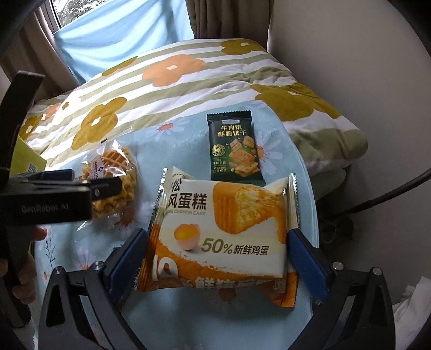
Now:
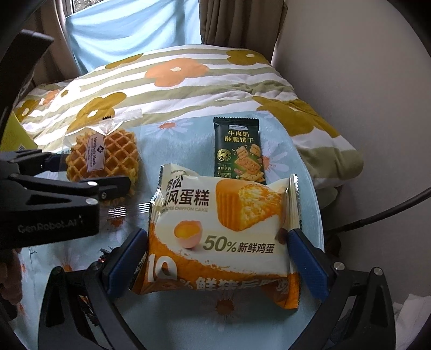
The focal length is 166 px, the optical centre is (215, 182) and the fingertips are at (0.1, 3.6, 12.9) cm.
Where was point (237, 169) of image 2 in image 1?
[232, 162]
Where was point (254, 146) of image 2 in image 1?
[247, 137]
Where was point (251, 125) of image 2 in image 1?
[243, 118]
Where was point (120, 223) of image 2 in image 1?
[129, 222]
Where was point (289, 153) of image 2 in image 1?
[283, 140]
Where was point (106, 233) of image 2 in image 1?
[118, 233]
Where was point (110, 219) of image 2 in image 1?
[121, 220]
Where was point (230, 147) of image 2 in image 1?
[223, 141]
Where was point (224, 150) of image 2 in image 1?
[218, 145]
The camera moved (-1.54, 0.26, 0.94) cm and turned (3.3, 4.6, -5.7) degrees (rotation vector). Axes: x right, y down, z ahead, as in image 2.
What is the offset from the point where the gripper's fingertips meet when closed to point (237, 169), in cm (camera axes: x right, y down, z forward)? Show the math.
In image 1: (232, 162)
Lens distortion: small
Corrected for the turn = (232, 162) rotated by (-3.3, -4.6, 5.7) degrees = (220, 173)
Shift in x = 220 - 237 = -17 px
Pixels from centre = 220 - 215 = 5 px
Depth = (focal length * move right - pixels from centre * move ahead) / shift = (166 * (-1.54) - 5 * 0.94) / (-17) = (-255.64 - 4.7) / (-17) = -260.34 / (-17) = 15.3 cm
Right of the camera = (x - centre x) * depth / focal length = (237 - 215) * 15.3 / 166 = 2.0 cm
Down from the camera = (y - centre y) * depth / focal length = (169 - 182) * 15.3 / 166 = -1.2 cm
From the fingertips = (right, down, depth) - fingertips = (2.0, -1.2, 15.3) - (0.1, 3.6, 12.9) = (1.9, -4.8, 2.4) cm
Between the fingers? no
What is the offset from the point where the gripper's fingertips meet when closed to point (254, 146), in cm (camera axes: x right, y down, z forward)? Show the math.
In image 1: (247, 137)
Lens distortion: small
Corrected for the turn = (247, 137) rotated by (-3.3, -4.6, 5.7) degrees = (237, 150)
Shift in x = 237 - 254 = -17 px
Pixels from centre = 237 - 215 = 22 px
Depth = (focal length * move right - pixels from centre * move ahead) / shift = (166 * (-1.54) - 22 * 0.94) / (-17) = (-255.64 - 20.68) / (-17) = -276.32 / (-17) = 16.3 cm
Right of the camera ~ 4.0 cm
Down from the camera ~ -3.8 cm
From the fingertips = (right, down, depth) - fingertips = (4.0, -3.8, 16.3) - (0.1, 3.6, 12.9) = (3.9, -7.4, 3.4) cm
Between the fingers? no
